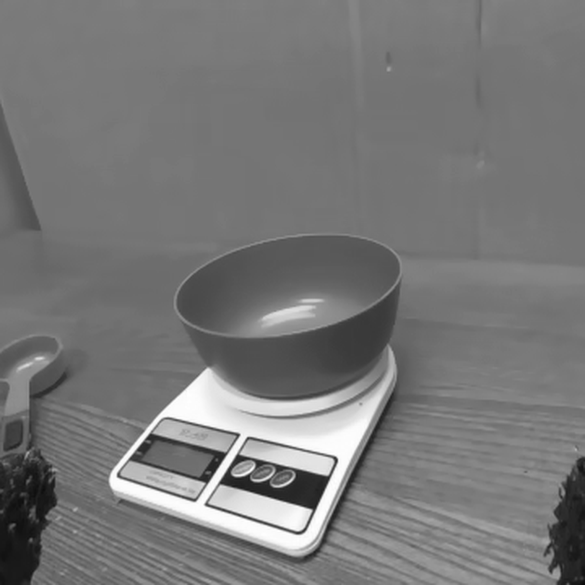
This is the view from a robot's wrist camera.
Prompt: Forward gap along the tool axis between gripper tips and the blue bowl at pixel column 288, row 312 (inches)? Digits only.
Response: 13.5

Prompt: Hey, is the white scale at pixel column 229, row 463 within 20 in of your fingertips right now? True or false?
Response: True.

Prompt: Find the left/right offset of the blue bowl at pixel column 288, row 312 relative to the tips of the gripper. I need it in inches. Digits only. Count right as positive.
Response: -0.9

